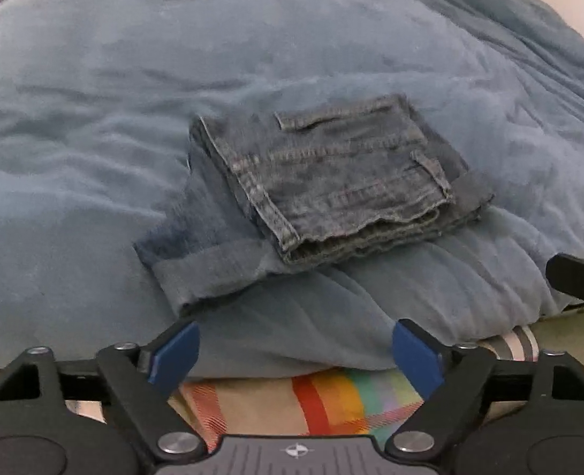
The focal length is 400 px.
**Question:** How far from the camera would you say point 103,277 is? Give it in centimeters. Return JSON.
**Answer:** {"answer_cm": 24.6}

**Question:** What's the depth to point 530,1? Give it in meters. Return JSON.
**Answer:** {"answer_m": 0.888}

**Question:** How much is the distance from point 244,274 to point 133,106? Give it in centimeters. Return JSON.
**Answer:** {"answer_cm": 26.5}

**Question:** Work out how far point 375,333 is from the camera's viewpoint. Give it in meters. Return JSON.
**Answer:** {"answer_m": 0.288}

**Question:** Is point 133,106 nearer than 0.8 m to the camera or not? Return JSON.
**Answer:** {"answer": true}

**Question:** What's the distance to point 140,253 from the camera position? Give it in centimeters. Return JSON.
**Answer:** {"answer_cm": 25.3}

